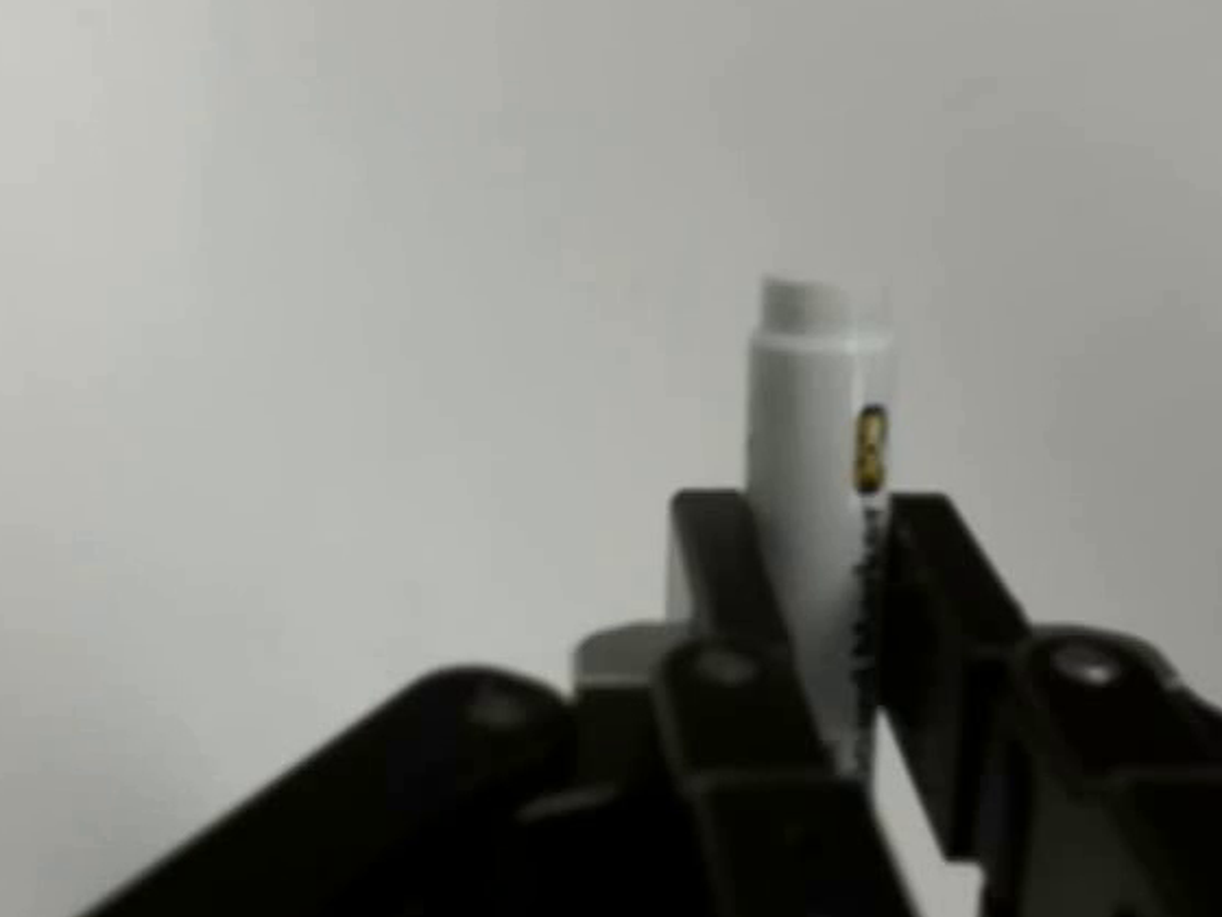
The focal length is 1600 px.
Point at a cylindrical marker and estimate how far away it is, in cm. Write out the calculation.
Location: (821, 346)
Opposite edges: (758, 524), (885, 528)
Apparent size = sqrt((885 - 758)^2 + (528 - 524)^2) = 127 px
Physical size: about 1.3 cm
Depth = focal length * physical size / apparent size = 1600 * 1.3 / 127 = 16.4 cm
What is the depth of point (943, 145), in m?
0.428
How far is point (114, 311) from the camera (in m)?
0.343
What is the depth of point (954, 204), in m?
0.422
